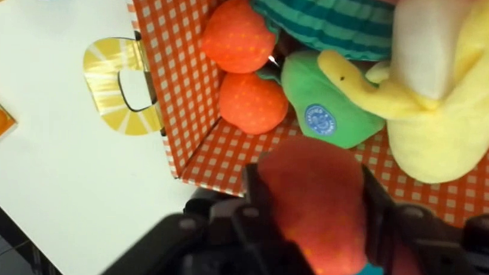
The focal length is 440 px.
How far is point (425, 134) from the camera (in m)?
0.224
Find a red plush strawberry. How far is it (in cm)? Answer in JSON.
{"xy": [316, 212], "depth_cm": 15.1}
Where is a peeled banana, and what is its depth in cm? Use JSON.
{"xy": [448, 123], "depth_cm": 21.2}
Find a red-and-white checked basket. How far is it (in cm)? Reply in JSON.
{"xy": [174, 69], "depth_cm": 30.2}
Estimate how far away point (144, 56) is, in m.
0.278
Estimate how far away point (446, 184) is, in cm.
29.3
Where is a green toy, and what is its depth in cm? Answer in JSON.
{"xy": [329, 96], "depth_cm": 28.4}
